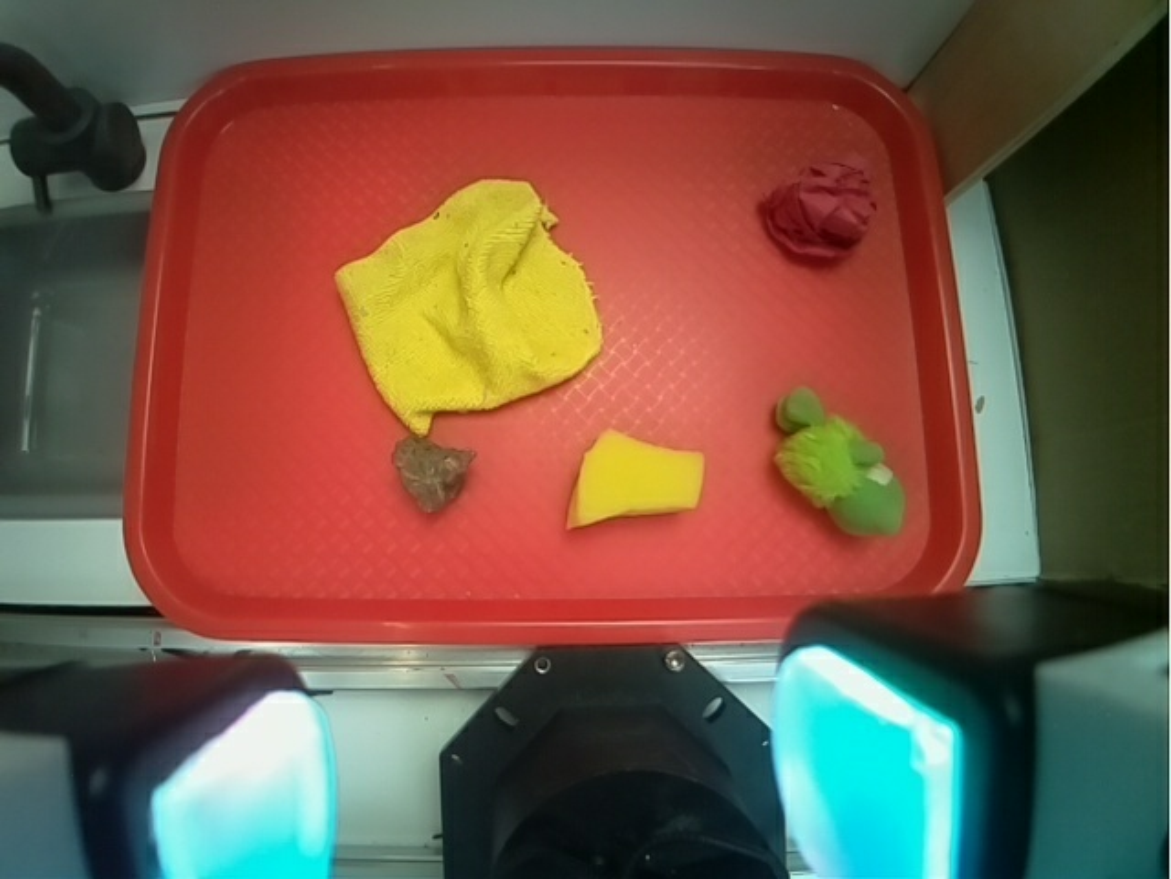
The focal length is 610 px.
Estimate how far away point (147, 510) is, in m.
0.280
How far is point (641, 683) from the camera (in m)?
0.272
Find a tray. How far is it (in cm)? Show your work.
Location: (275, 526)
Endpoints: (139, 347), (961, 347)
Size in the image = 961 - 139 = 822 px
Physical size ~ 40.6 cm
Depth = focal length * physical size / size in the image = 610 * 40.6 / 822 = 30.1 cm
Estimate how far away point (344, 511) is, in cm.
29.4
